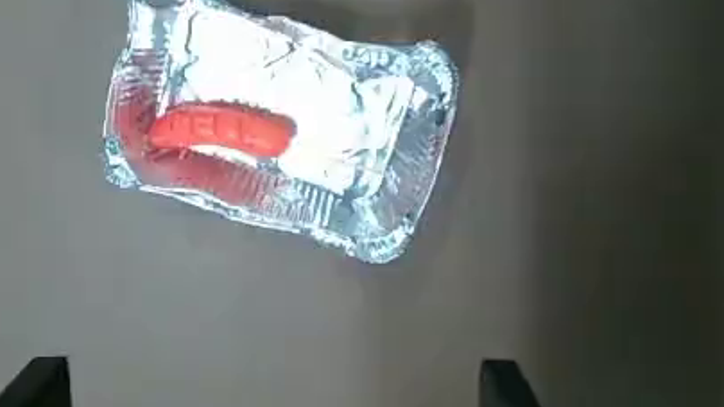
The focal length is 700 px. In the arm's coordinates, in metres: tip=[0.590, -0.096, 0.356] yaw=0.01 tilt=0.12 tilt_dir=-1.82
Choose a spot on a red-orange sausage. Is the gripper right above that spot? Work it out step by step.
Red-orange sausage: at (212, 131)
Going straight down, the gripper lands at: (327, 100)
Error right in the picture ≈ -0.081 m
Error up in the picture ≈ -0.022 m
Picture right, in the arm's axes = (cos(yaw), sin(yaw)) = (cos(0.01), sin(0.01)) = (1.000, 0.010)
Picture up, in the arm's axes = (-sin(yaw), cos(yaw)) = (-0.010, 1.000)
Move = error right × picture right + error up × picture up = -0.081 × (1.000, 0.010) + (-0.022) × (-0.010, 1.000) = (-0.081, -0.023) m
New position = tip + move = (0.590, -0.096) + (-0.081, -0.023) = (0.509, -0.119) m
Length of the move = √((-0.081)² + (-0.023)²) = 0.084 m
Lined up (within 0.02 m)? 0.084 ≥ 0.02, so no
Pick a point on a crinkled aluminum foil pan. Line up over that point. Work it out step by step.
Crinkled aluminum foil pan: at (348, 92)
Going straight down, the gripper lands at: (327, 100)
Error right in the picture ≈ 0.015 m
Error up in the picture ≈ 0.008 m
Picture right, in the arm's axes = (cos(yaw), sin(yaw)) = (cos(0.01), sin(0.01)) = (1.000, 0.010)
Picture up, in the arm's axes = (-sin(yaw), cos(yaw)) = (-0.010, 1.000)
Move = error right × picture right + error up × picture up = 0.015 × (1.000, 0.010) + 0.008 × (-0.010, 1.000) = (0.015, 0.008) m
New position = tip + move = (0.590, -0.096) + (0.015, 0.008) = (0.605, -0.088) m
Length of the move = √(0.015² + 0.008²) = 0.017 m
Lined up to begin with (within 0.02 m)? 0.017 < 0.02, so yes
